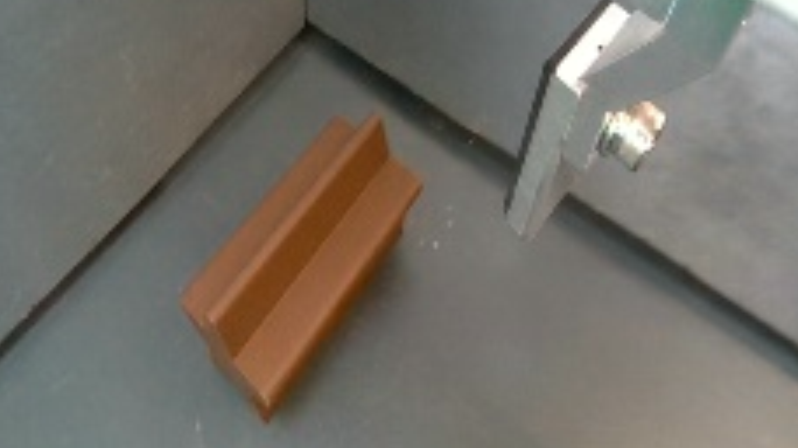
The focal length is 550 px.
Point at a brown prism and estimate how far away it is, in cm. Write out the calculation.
Pixel: (288, 274)
Opposite edges: (253, 217), (354, 293)
Apparent size = √((354 − 253)² + (293 − 217)²) = 126 px
Physical size ≈ 5.1 cm
Depth = focal length × physical size ÷ apparent size = 550 × 5.1 ÷ 126 = 22.3 cm
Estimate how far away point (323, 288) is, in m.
0.223
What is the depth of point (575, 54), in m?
0.116
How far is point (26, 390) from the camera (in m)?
0.239
